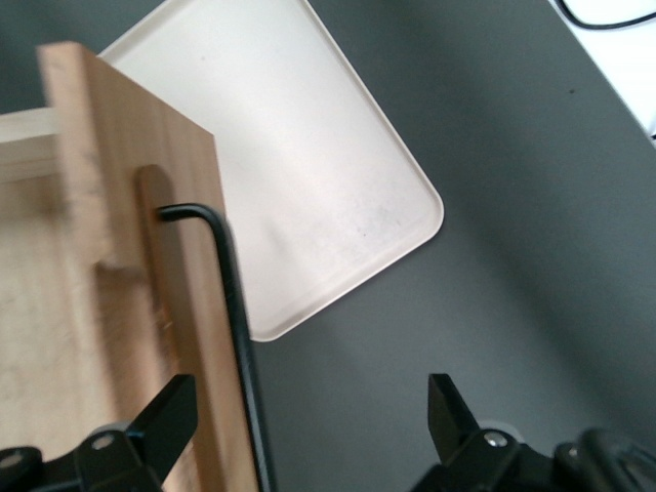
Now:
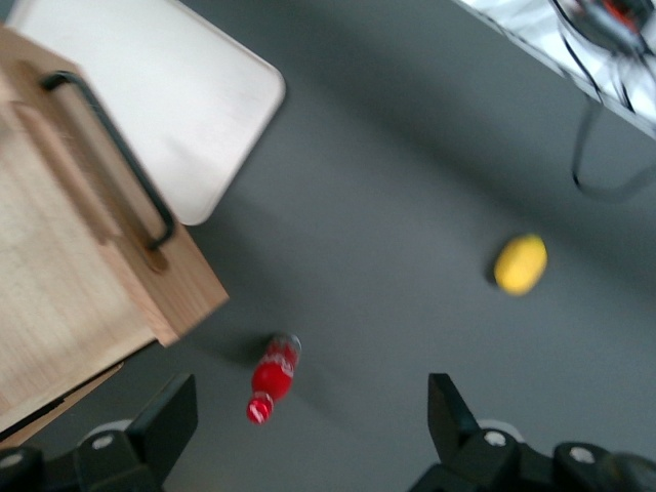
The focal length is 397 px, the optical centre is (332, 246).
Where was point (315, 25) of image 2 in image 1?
[508, 165]
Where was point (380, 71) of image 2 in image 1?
[565, 251]
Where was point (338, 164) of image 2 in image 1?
[466, 339]
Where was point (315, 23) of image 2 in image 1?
[509, 163]
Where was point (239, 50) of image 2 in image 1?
[403, 158]
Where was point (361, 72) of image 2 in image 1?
[541, 243]
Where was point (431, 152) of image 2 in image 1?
[586, 371]
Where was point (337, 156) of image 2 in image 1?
[469, 329]
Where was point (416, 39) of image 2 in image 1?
[626, 232]
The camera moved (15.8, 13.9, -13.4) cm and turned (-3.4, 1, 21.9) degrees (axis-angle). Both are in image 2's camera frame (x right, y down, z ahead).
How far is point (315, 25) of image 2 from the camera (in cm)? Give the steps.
Same point in image 1: (508, 165)
Lens distortion: small
Corrected for the turn = (508, 165) rotated by (3.4, -1, -21.9) degrees = (455, 82)
Shift in x = 455 - 315 = 140 px
Pixels from centre = 455 - 332 = 123 px
Depth = (focal length · move right - pixels from centre · move ahead) / shift = (397 · 15.8 - 123 · (-13.4)) / 140 = (6272.6 - (-1648.2)) / 140 = 7920.8 / 140 = 56.6 cm
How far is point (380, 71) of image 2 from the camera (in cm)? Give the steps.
Same point in image 1: (565, 251)
Lens distortion: small
Corrected for the turn = (565, 251) rotated by (3.4, -1, -21.9) degrees = (538, 142)
Shift in x = 538 - 380 = 158 px
Pixels from centre = 538 - 332 = 206 px
Depth = (focal length · move right - pixels from centre · move ahead) / shift = (397 · 15.8 - 206 · (-13.4)) / 158 = (6272.6 - (-2760.4)) / 158 = 9033 / 158 = 57.2 cm
